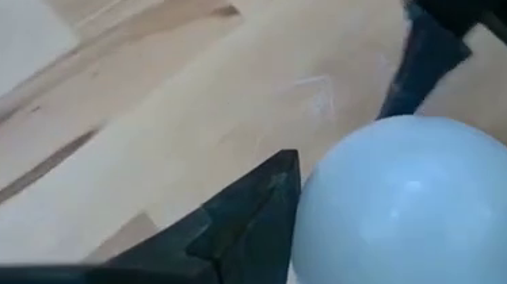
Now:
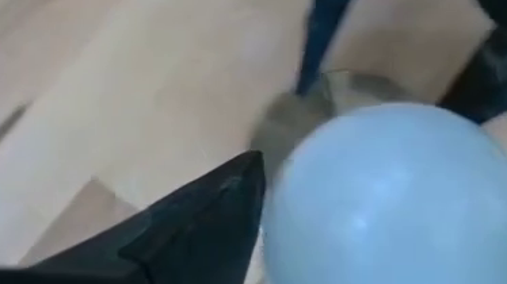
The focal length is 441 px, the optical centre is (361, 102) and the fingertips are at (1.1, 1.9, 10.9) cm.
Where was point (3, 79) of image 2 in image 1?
[80, 100]
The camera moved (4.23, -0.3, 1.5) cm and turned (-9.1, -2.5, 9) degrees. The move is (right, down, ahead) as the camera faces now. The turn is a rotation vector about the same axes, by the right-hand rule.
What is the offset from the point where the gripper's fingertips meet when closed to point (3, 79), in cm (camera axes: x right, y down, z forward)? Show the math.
Same point in image 1: (80, 100)
Lens distortion: small
With the camera's turn undone = (80, 100) rotated by (9.1, 2.5, -9) degrees = (102, 73)
Parallax in x = 102 − 3 = 99 px
Pixels from centre = 102 − 361 = -259 px
Depth = (focal length × move right − pixels from centre × move ahead) ÷ parallax = (441 × 4.23 − (-259) × 1.5) ÷ 99 = (1865.43 − (-388.5)) ÷ 99 = 2253.93 ÷ 99 = 22.8 cm
Right of the camera ≈ -18.8 cm
Down from the camera ≈ -1.2 cm
From the fingertips = (right, down, depth) − fingertips = (-18.8, -1.2, 22.8) − (1.1, 1.9, 10.9) = (-19.9, -3.1, 11.9) cm
Between the fingers? no
